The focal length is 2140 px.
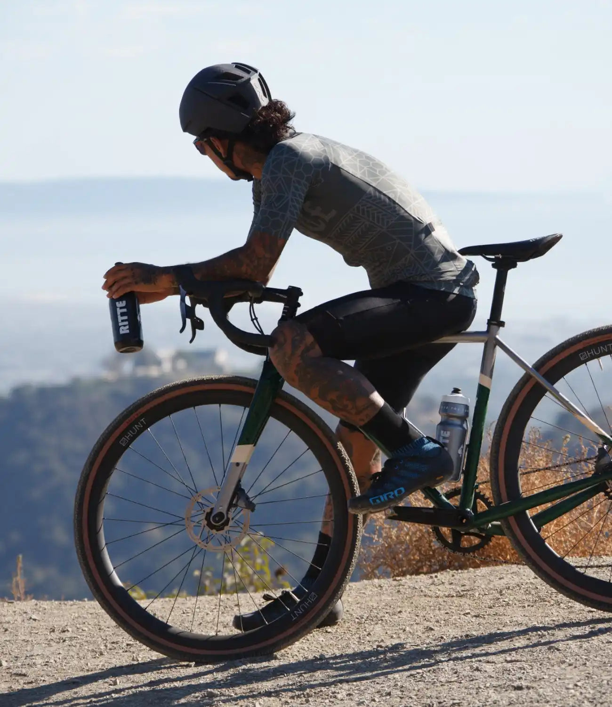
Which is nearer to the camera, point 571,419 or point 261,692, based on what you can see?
point 261,692

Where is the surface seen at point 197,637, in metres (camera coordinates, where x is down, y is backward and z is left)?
(1.11, -8.41, 0.42)

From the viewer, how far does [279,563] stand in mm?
9828

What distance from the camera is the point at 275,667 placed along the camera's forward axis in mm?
8062

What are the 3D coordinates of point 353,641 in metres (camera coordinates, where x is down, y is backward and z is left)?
(1.20, -8.91, -0.20)

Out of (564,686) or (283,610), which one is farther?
(283,610)

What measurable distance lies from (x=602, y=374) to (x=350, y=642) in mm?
1537

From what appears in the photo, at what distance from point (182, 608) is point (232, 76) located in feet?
13.6

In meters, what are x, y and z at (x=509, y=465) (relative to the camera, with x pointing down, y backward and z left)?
(0.45, -8.60, -0.82)

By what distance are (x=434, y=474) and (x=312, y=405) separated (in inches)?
42.5

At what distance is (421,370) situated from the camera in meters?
8.85

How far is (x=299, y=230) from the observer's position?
838 centimetres

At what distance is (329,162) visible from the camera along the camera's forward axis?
7.93 metres

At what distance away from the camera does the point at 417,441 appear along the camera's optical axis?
315 inches

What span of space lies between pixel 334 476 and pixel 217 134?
1389mm

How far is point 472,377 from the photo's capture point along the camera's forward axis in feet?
32.1

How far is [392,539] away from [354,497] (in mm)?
6278

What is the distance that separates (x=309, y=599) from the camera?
8352mm

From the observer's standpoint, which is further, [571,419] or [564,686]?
[571,419]

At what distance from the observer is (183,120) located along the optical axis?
8320 mm

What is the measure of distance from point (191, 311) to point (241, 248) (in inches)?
15.1
